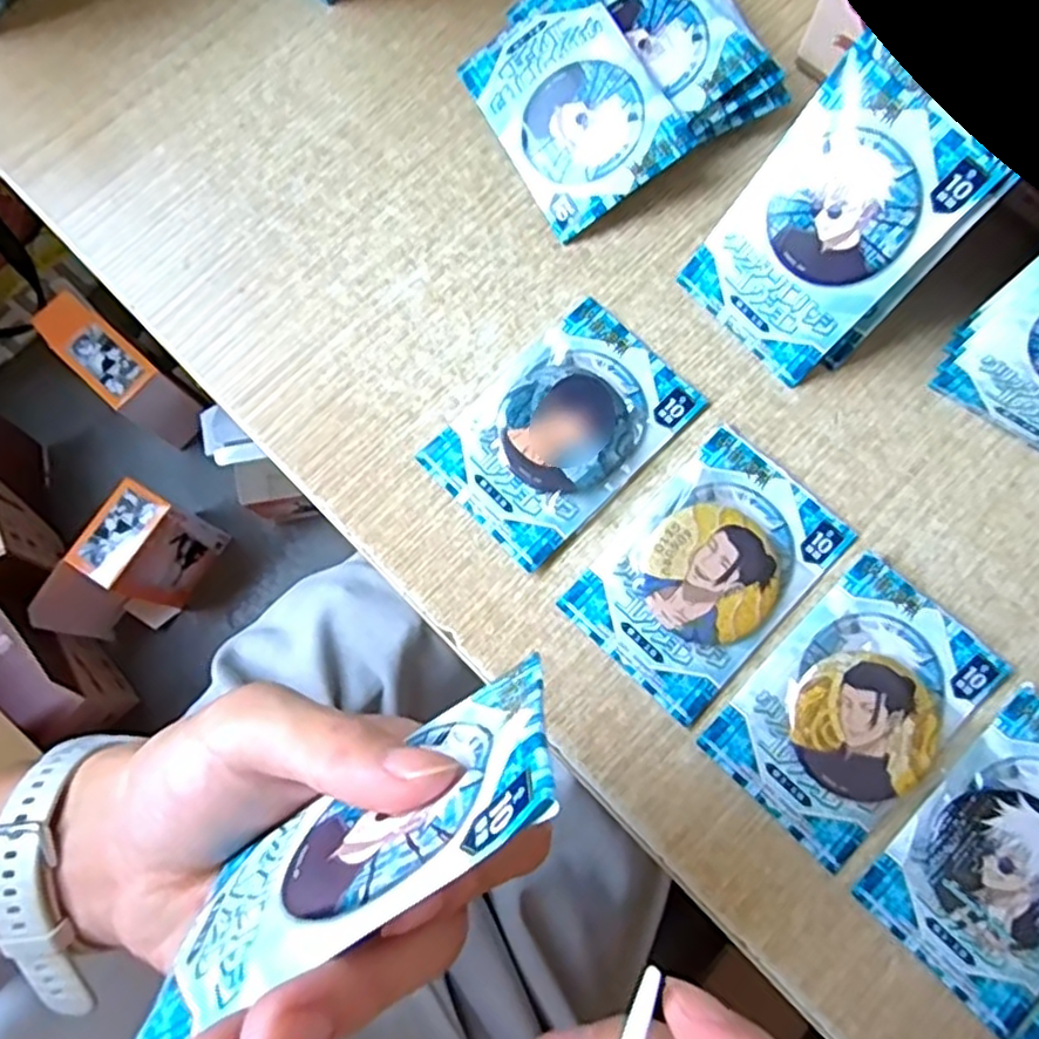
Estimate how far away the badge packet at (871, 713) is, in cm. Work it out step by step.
Endpoints: (944, 611), (765, 810)
Real span ~ 10.2 cm
Span in pixels = sqrt((944 - 765)**2 + (810 - 611)**2) = 268 px
Focal length ~ 780 px
Distance from the camera = focal length * real span / span in pixels = 780 * 10.2 / 268 = 29.7 cm
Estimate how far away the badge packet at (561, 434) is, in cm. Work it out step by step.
Endpoints: (470, 518), (648, 347)
Real span ~ 10.3 cm
Span in pixels = sqrt((648 - 470)**2 + (518 - 347)**2) = 247 px
Distance from the camera = focal length * real span / span in pixels = 780 * 10.3 / 247 = 32.5 cm
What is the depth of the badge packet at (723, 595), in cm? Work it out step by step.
Endpoints: (792, 478), (619, 667)
Real span ~ 10.1 cm
Span in pixels = sqrt((792 - 619)**2 + (667 - 478)**2) = 256 px
Distance from the camera = focal length * real span / span in pixels = 780 * 10.1 / 256 = 30.8 cm
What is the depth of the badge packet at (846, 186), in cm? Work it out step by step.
Endpoints: (938, 105), (729, 330)
Real span ~ 11.8 cm
Span in pixels = sqrt((938 - 729)**2 + (330 - 105)**2) = 307 px
Distance from the camera = focal length * real span / span in pixels = 780 * 11.8 / 307 = 30.0 cm
